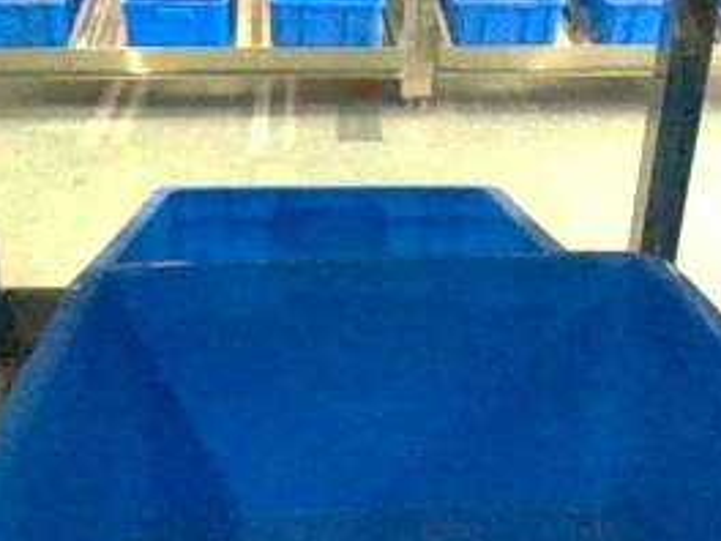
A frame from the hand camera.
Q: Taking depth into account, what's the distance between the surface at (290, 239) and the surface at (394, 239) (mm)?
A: 101
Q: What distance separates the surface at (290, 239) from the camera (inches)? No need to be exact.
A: 43
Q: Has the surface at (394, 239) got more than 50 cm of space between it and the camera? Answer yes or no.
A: Yes.
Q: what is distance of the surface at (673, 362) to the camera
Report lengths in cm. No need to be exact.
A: 58
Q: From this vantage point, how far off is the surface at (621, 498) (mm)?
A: 647
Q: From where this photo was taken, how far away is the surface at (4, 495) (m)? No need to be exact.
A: 0.39
